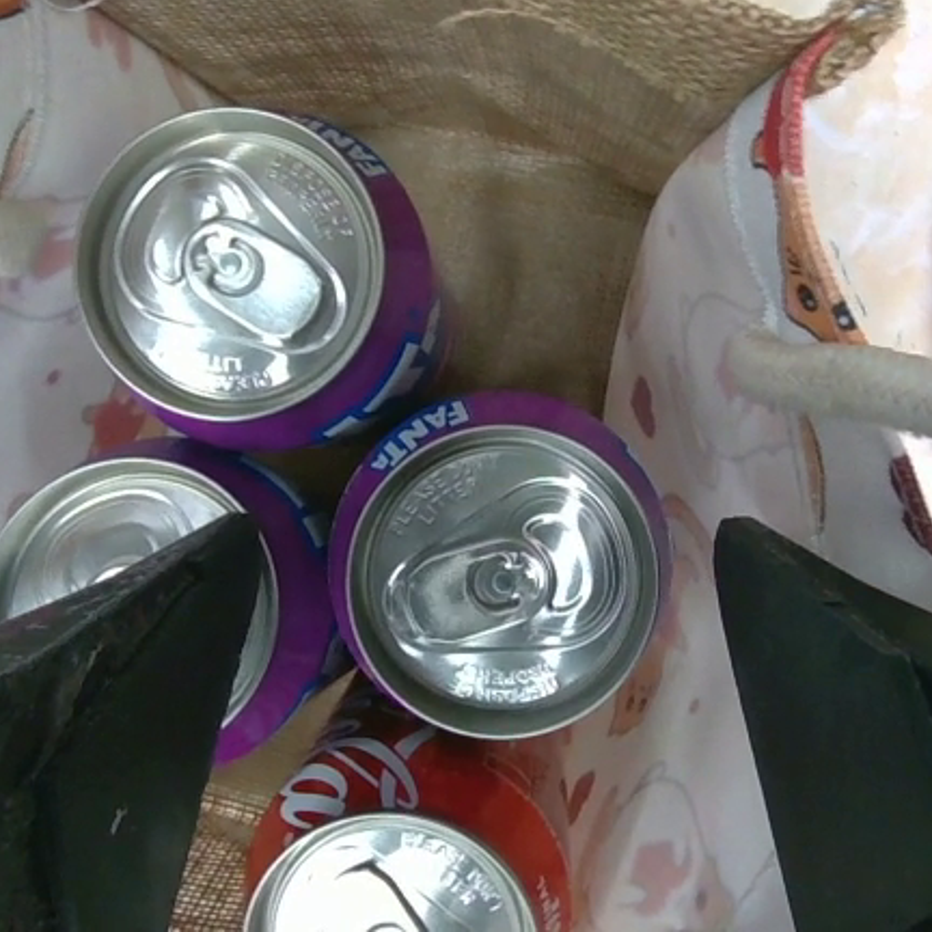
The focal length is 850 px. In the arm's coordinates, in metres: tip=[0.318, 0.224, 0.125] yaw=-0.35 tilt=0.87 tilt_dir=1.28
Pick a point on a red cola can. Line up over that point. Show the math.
Red cola can: pixel (391, 846)
Spot straight below the gripper: (487, 535)
Gap right in the picture ~ -0.017 m
Gap up in the picture ~ -0.055 m
Picture right, in the arm's axes = (cos(yaw), sin(yaw)) = (cos(-0.35), sin(-0.35)) = (0.939, -0.343)
Picture up, in the arm's axes = (-sin(yaw), cos(yaw)) = (0.343, 0.939)
Move = gap right * picture right + gap up * picture up = -0.017 * (0.939, -0.343) + (-0.055) * (0.343, 0.939) = (-0.035, -0.046) m
New position = tip + move = (0.318, 0.224) + (-0.035, -0.046) = (0.283, 0.178) m
Distance to move = sqrt((-0.035)**2 + (-0.046)**2) = 0.058 m
Lined up already (within 0.02 m)? 0.058 >= 0.02, so no
